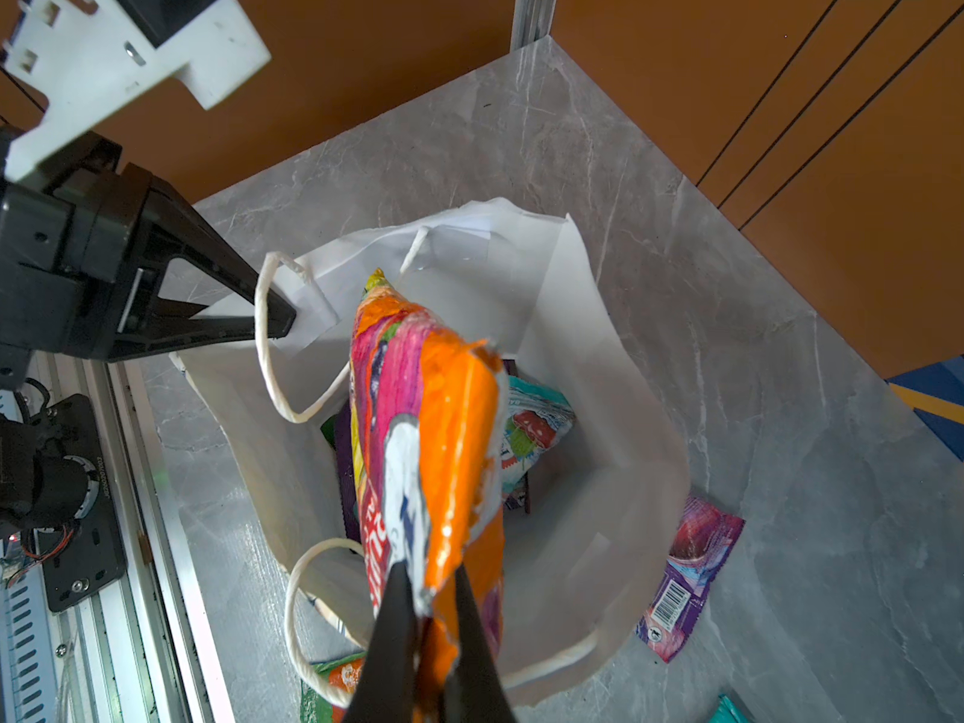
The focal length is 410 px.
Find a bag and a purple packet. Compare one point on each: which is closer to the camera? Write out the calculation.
Bag: pixel (498, 262), depth ≈ 23.1 cm
Purple packet: pixel (707, 531), depth ≈ 36.2 cm
Comparison: 23.1 < 36.2
Closer to the camera: bag
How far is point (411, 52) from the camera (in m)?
0.57
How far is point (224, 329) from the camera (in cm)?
19.4
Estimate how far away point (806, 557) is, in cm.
37.2
